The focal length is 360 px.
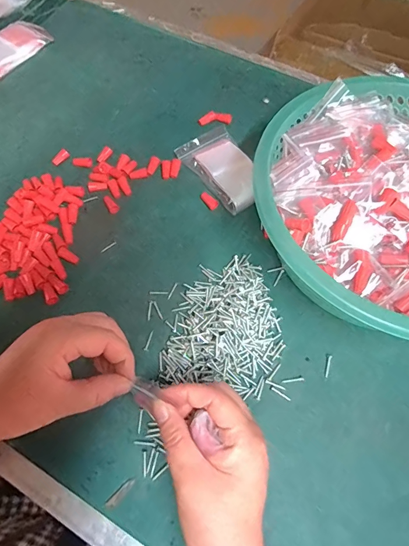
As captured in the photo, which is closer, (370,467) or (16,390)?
(16,390)

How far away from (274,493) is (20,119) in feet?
1.722

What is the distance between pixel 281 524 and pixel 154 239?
28.2 centimetres

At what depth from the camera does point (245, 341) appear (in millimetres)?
347

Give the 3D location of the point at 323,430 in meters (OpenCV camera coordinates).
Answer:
(0.105, 0.138, 0.334)

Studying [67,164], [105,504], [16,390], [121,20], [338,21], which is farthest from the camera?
[338,21]

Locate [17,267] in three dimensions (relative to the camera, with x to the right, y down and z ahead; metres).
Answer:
(-0.200, -0.007, 0.381)

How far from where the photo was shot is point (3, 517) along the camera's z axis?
40.5cm

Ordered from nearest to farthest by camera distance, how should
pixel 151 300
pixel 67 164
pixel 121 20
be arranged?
1. pixel 151 300
2. pixel 67 164
3. pixel 121 20

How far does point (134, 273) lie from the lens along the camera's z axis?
38.7 cm

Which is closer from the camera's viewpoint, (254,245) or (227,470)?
(227,470)

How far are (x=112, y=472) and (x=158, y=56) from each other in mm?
545

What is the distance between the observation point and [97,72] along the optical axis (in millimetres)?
519

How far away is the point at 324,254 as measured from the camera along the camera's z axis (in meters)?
0.315

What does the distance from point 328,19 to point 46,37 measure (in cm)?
105.0

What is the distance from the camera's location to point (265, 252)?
15.82 inches

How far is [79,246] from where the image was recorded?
15.78 inches

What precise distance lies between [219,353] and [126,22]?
0.547 meters

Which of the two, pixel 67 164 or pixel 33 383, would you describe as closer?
pixel 33 383

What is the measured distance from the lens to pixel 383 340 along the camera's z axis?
0.367 meters

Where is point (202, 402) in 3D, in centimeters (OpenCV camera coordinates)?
(-0.2, 9.2, 26.5)

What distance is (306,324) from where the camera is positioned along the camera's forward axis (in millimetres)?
373

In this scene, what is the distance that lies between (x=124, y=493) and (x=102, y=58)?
55.9 cm
